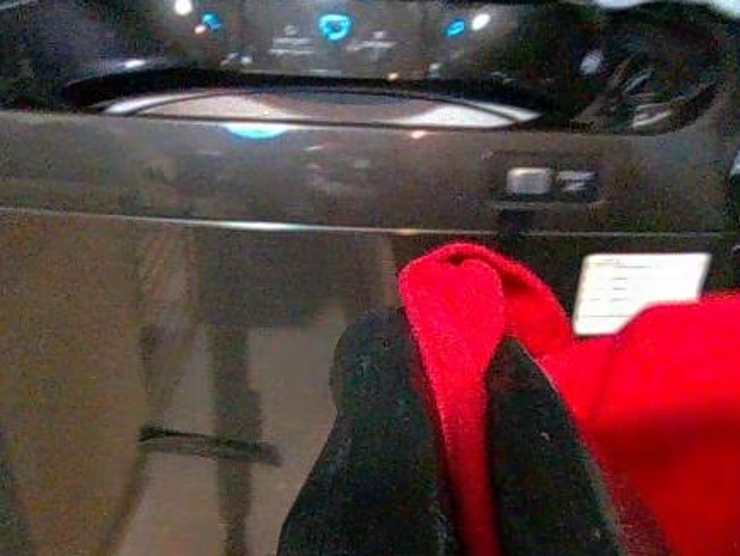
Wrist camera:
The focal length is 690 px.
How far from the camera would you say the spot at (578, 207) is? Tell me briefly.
It's roughly 335 millimeters from the lens.
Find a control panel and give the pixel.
(333, 28)
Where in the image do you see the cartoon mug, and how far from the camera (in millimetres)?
There isn't a cartoon mug in this view.
